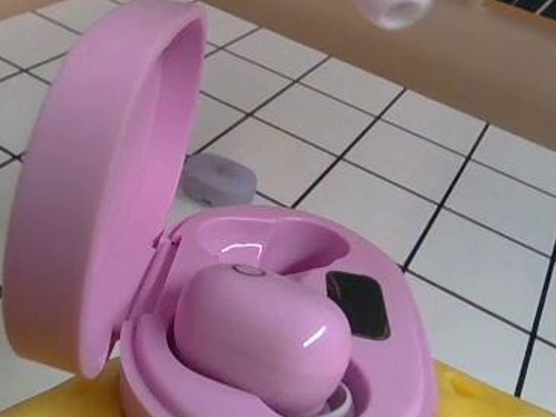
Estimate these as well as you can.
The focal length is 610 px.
Q: If the lid rolls and bumps the earbud located at (253, 330), does the earbud located at (253, 330) get pushed left or right as the camera sees it?
A: right
Q: Would moving the gripper rightward in the image take it from the lid toward the earbud located at (253, 330)?
A: yes
Q: To hold on to the pink charging case located at (68, 322) for as long as possible while panning, which way should the camera go, left or right?
A: left
